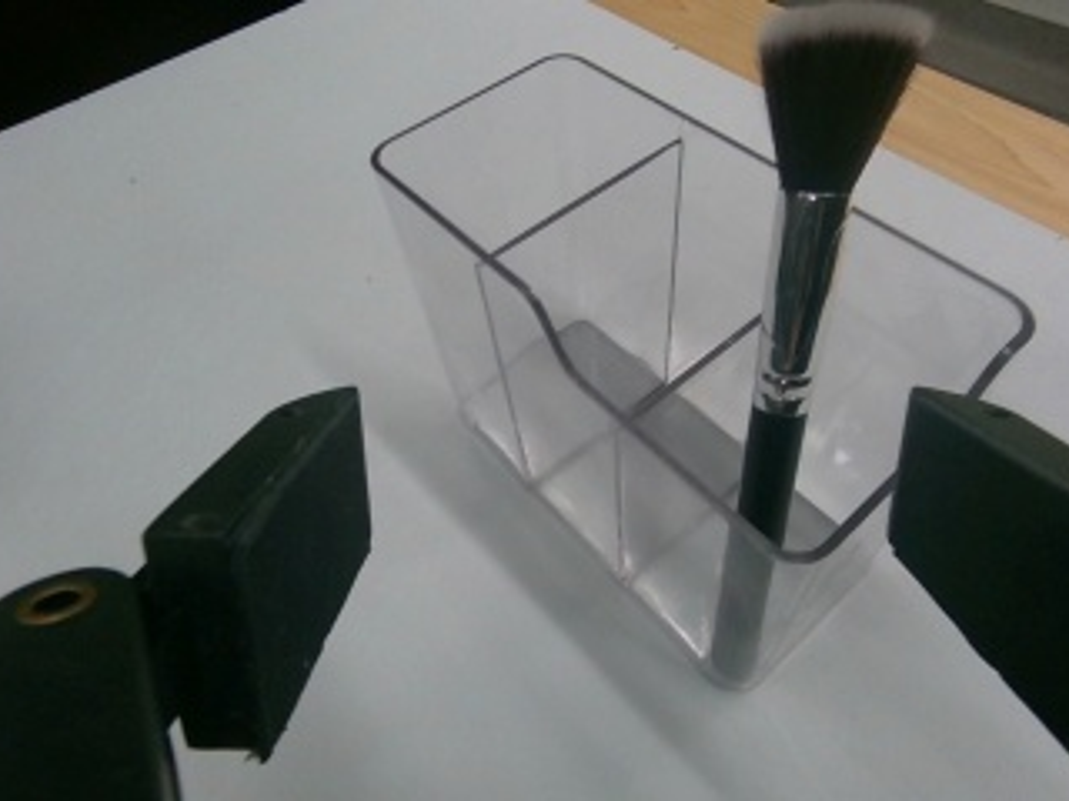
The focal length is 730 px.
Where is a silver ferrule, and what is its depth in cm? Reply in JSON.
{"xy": [806, 211], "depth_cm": 13.2}
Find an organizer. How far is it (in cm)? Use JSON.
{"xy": [582, 208], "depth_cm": 15.8}
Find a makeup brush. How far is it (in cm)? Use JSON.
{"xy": [836, 48], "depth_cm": 11.6}
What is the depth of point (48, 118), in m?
0.37
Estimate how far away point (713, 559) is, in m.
0.14
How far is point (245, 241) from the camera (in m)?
0.30
